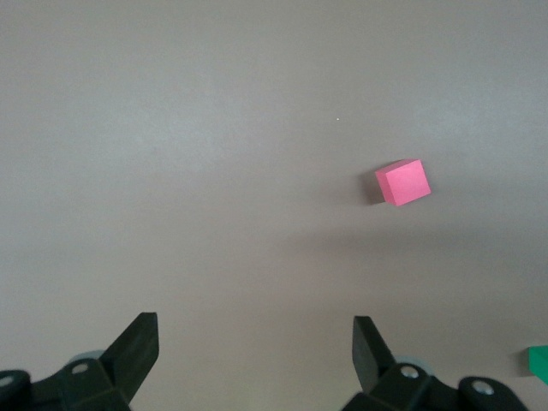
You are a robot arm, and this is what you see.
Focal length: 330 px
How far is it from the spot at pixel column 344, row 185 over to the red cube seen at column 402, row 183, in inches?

Straight-line distance, the spot at pixel column 344, row 185 to the red cube seen at column 402, row 183: 4.0 in.

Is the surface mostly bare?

Yes, most of the surface is empty.

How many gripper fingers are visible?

Two fingers

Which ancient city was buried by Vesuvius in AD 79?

Pompeii

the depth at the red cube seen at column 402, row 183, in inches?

The estimated depth of the red cube seen at column 402, row 183 from the camera is 21.1 in.

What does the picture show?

A pink cube and part of a green object lie on a plain grey surface, with two black gripper fingers at the bottom edge.

